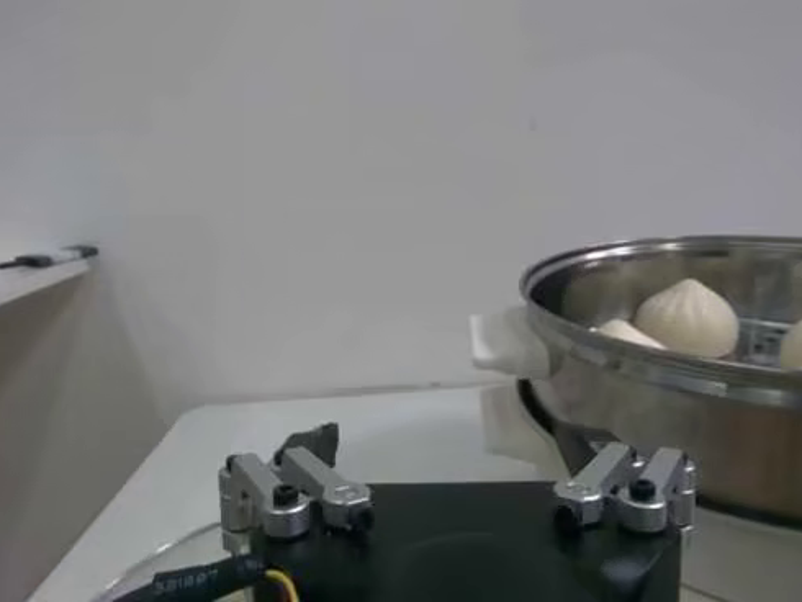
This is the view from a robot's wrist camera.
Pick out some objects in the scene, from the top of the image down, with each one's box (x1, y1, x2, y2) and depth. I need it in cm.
1. white steamed bun: [633, 280, 738, 358], 39.7 cm
2. white steamed bun: [596, 319, 665, 348], 36.5 cm

